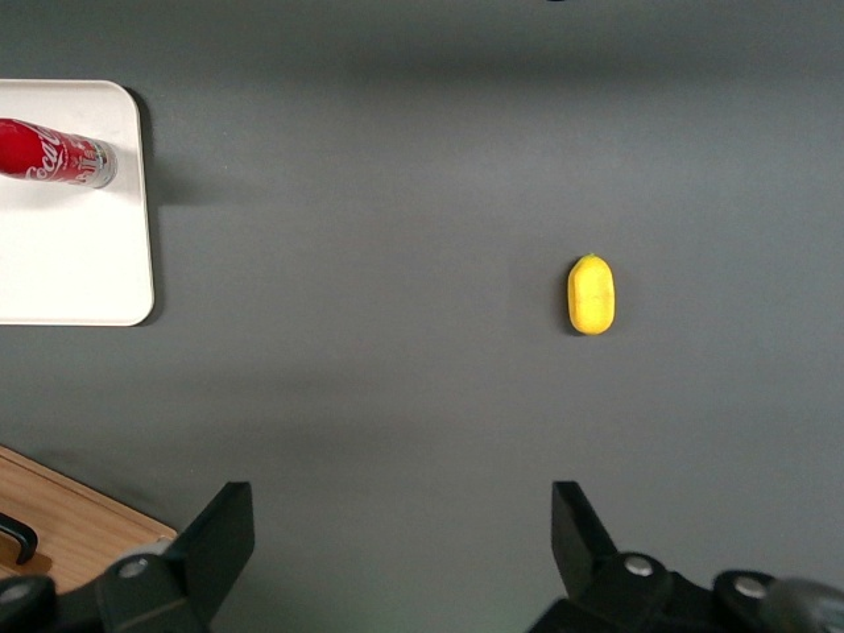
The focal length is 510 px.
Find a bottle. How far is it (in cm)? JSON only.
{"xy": [36, 152], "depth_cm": 45.7}
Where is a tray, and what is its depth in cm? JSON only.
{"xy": [74, 243], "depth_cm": 57.7}
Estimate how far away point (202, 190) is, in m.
0.568
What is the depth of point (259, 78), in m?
0.548
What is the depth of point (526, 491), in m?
0.625
